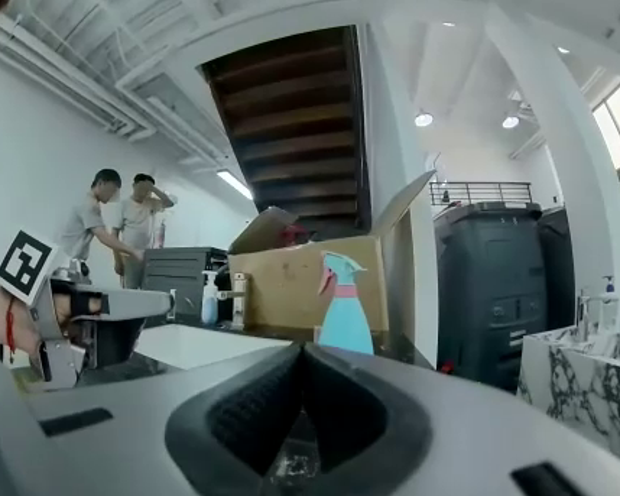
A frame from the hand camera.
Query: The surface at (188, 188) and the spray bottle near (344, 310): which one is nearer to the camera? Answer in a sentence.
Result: Depth-wise, of the surface at (188, 188) and the spray bottle near (344, 310), the nearer is the spray bottle near (344, 310).
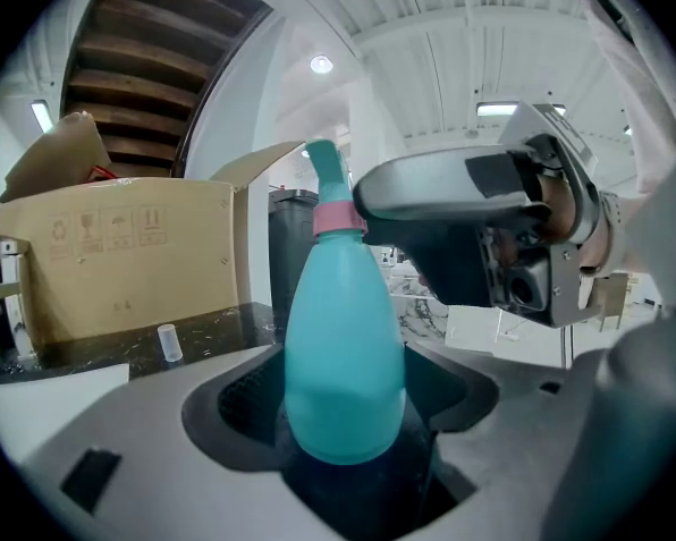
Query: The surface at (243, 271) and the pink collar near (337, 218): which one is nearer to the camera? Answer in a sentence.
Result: Depth-wise, of the surface at (243, 271) and the pink collar near (337, 218), the nearer is the pink collar near (337, 218).
